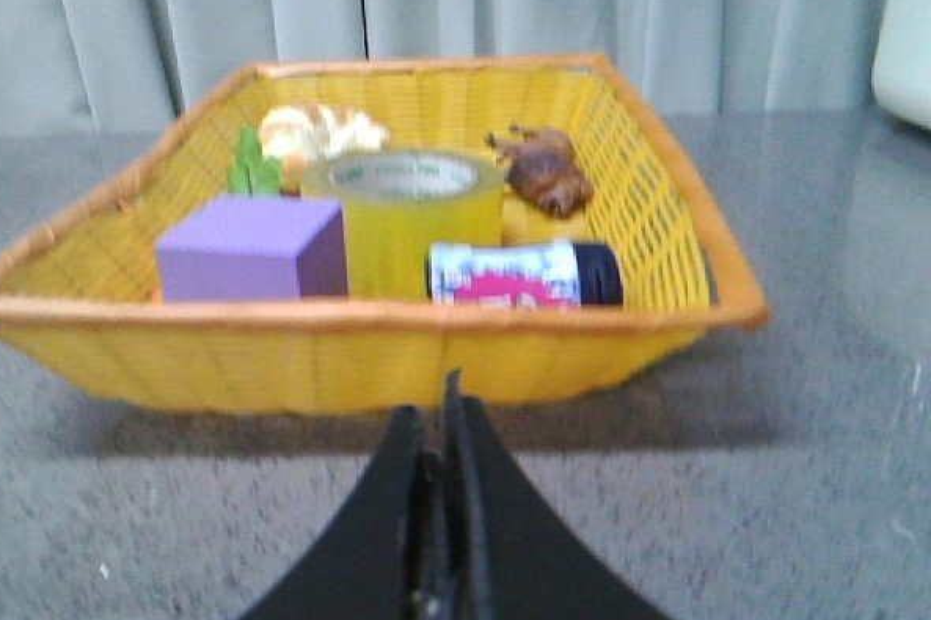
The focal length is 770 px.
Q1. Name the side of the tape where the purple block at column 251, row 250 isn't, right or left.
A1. right

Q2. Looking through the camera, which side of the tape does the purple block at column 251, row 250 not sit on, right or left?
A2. right

